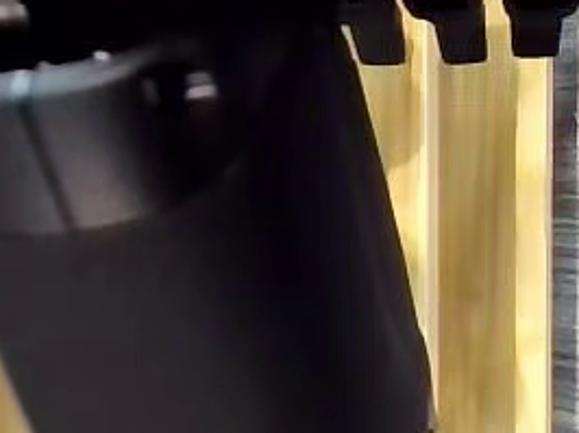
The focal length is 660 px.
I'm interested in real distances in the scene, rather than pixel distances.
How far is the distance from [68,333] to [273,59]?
0.02 meters

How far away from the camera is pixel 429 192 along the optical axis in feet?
1.38

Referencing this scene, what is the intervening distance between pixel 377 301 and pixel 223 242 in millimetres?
16

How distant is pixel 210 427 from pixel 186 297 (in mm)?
11

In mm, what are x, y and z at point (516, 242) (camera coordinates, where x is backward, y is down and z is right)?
(-550, 25, 195)

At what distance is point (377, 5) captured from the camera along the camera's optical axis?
101 mm

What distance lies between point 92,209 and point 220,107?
0.42 inches

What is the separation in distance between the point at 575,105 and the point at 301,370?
0.62m

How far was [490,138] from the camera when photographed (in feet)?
1.74

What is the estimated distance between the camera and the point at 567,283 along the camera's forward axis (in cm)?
62.2

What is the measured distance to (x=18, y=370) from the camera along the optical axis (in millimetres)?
56

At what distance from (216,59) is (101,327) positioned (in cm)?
2.1

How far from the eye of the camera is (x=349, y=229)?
2.24 inches

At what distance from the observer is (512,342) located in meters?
0.56

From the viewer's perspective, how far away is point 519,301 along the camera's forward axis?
554mm

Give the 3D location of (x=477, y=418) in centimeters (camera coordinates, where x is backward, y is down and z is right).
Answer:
(-55.0, 17.1, 15.7)

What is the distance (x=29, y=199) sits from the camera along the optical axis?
0.05 metres

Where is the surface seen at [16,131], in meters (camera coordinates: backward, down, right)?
(-0.046, -0.006, -0.016)
